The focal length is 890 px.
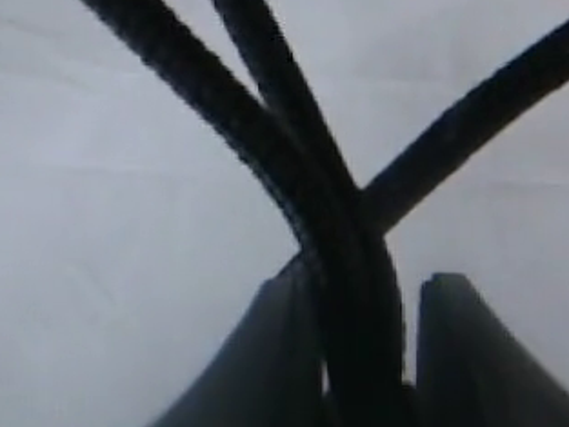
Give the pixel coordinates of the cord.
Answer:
(357, 298)

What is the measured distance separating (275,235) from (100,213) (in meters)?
0.068

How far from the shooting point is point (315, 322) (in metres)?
0.103

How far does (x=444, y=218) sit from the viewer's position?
36.8cm

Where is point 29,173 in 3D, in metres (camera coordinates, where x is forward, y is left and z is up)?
(0.354, 0.097, 0.016)

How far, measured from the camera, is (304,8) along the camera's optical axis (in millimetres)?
357

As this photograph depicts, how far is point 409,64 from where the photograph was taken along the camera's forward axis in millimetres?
361

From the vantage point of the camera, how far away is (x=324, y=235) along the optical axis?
4.46 inches

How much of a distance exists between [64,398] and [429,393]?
0.284 m

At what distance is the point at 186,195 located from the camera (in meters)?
0.359

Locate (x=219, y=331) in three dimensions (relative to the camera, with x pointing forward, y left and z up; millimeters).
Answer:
(364, 26, -47)

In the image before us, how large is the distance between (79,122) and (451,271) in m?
0.161

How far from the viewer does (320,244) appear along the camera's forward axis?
113 millimetres

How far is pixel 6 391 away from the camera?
0.361 m

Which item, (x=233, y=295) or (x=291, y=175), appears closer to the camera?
(x=291, y=175)

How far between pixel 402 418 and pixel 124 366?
0.851 ft

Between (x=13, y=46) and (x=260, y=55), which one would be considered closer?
(x=260, y=55)
